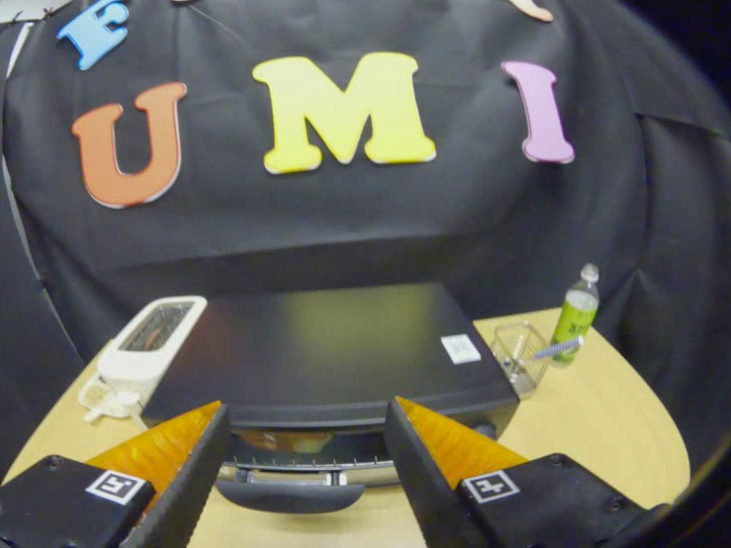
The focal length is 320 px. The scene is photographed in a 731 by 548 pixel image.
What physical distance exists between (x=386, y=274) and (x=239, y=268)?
1.082ft

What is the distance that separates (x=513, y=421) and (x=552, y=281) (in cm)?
61.9

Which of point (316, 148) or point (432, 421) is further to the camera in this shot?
point (316, 148)

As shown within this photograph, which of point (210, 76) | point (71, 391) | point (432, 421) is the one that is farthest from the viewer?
point (210, 76)

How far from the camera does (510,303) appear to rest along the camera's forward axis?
0.84m

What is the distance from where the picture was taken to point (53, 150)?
47.9cm

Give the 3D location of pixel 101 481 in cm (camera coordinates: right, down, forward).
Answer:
(-7.0, 6.6, 4.8)

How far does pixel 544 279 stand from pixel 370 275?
1.716ft

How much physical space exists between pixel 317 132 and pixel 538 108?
23.41 inches

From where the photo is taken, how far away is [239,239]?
2.159ft

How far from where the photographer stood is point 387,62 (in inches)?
23.72

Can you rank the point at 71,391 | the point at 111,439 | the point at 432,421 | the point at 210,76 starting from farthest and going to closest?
the point at 210,76 → the point at 71,391 → the point at 111,439 → the point at 432,421

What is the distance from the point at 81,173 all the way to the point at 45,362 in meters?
0.60

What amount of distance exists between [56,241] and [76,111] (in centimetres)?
41.8

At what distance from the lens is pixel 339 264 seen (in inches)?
28.06

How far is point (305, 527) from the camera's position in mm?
235

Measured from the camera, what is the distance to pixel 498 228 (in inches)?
29.89

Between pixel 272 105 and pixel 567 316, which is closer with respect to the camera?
pixel 567 316

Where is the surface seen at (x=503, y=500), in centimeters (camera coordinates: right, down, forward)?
(4.1, 6.7, 6.0)

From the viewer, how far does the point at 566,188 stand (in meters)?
0.76

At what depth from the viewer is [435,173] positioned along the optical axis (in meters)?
0.69

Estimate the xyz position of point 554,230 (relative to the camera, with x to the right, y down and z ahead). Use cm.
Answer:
(53.6, -14.3, 79.4)
